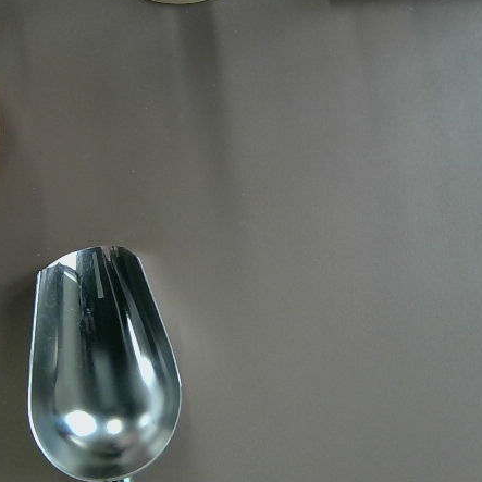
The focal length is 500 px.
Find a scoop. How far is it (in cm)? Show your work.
Pixel: (104, 386)
Opposite edges: (29, 373), (177, 373)
Span in the image = 177 - 29 = 148 px
Actual span ≈ 9.5 cm
Distance = focal length · actual span / span in the image = 500 · 9.5 / 148 = 32.1 cm
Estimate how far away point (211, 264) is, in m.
0.354
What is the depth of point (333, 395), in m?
0.351
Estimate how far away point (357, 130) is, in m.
0.353
